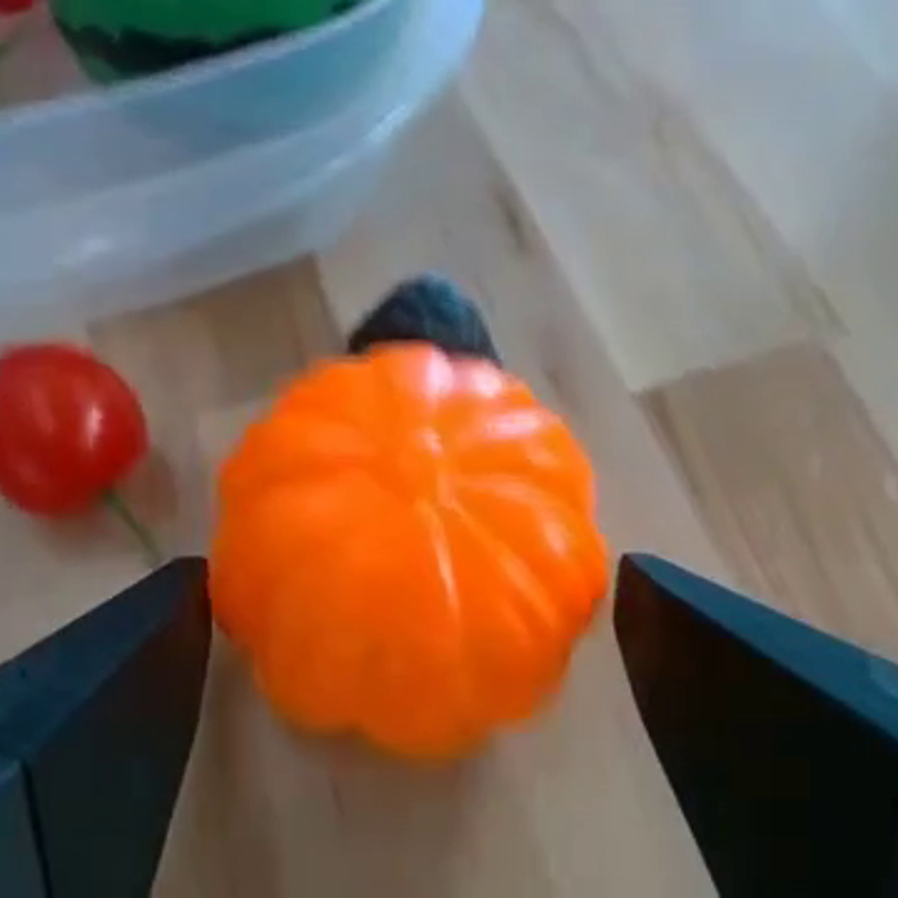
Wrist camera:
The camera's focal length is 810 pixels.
In a photo editor, should I drag the small red tomato at (61, 425) right or left to bring it horizontally closer to the orange pumpkin? right
If a laser dot intended for the small red tomato at (61, 425) fell on the orange pumpkin, would the dot be off to the left or right of where it should be? right
